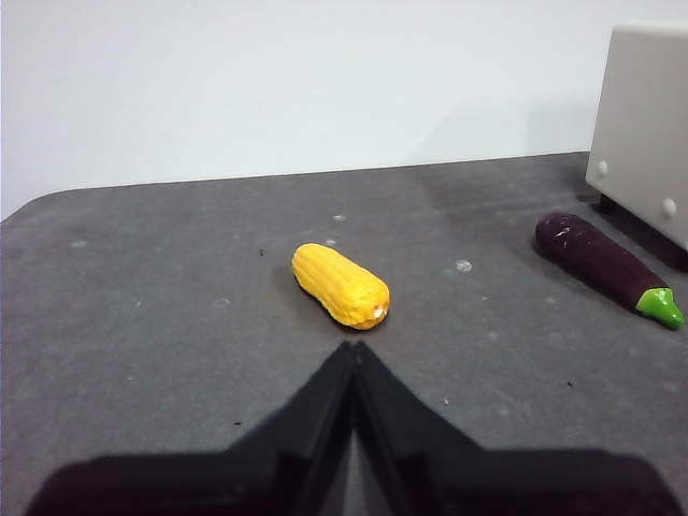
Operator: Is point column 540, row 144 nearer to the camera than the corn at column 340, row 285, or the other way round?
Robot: The corn at column 340, row 285.
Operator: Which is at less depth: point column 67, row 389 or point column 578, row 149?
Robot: Point column 67, row 389.
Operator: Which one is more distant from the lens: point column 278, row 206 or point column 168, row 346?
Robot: Point column 278, row 206.
